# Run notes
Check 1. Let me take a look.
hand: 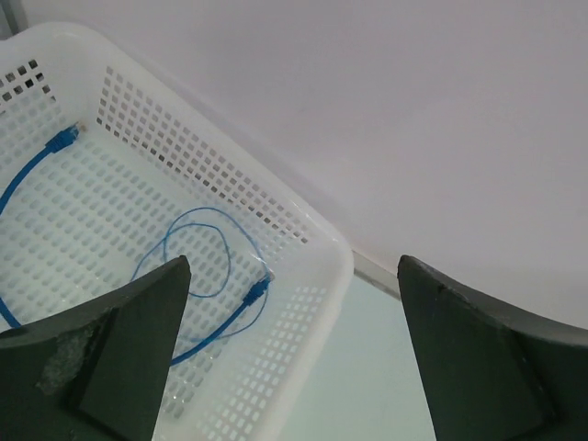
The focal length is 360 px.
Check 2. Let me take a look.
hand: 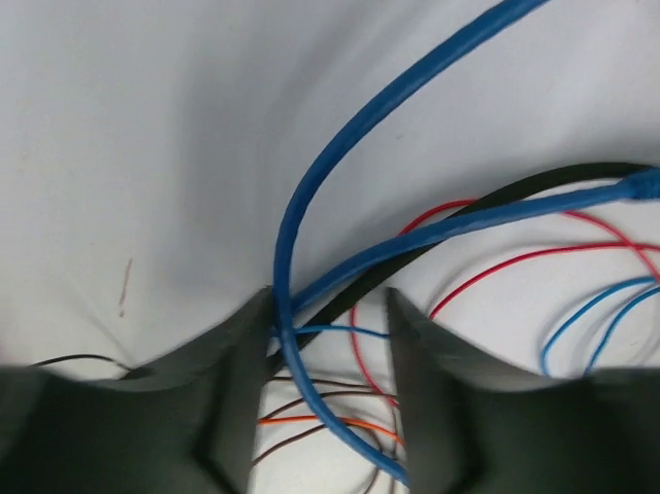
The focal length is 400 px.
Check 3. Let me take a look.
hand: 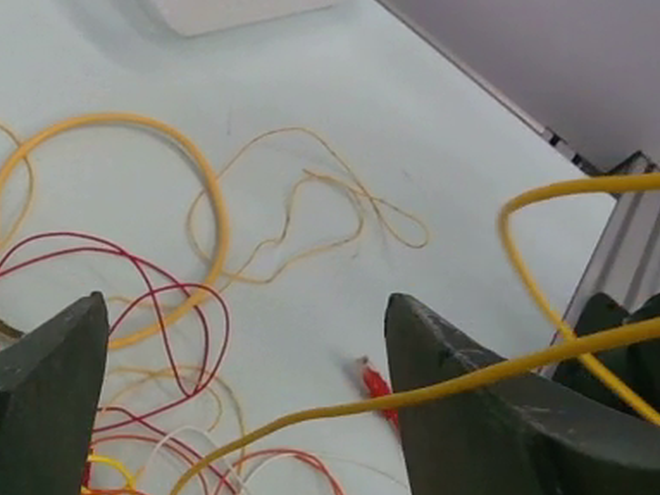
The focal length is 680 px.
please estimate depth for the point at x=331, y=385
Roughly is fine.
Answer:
around 45 cm
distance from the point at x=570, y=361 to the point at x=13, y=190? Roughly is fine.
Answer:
around 42 cm
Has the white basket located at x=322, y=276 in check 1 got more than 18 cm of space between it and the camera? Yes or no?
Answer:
yes
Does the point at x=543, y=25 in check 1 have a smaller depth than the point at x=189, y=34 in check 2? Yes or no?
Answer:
no
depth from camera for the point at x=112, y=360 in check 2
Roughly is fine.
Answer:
around 16 cm
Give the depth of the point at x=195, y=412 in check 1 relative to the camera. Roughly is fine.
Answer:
around 34 cm
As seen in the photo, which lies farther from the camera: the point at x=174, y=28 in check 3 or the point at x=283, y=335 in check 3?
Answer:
the point at x=174, y=28 in check 3
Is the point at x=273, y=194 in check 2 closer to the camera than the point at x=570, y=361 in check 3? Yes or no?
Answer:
yes
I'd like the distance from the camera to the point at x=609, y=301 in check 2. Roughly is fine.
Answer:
around 15 cm
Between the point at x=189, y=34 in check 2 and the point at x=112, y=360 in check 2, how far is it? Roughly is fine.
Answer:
around 12 cm
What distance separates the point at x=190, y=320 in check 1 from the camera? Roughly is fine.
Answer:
around 36 cm
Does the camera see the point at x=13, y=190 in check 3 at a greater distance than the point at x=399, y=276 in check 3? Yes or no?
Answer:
no
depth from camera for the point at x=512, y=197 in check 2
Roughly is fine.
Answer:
around 13 cm
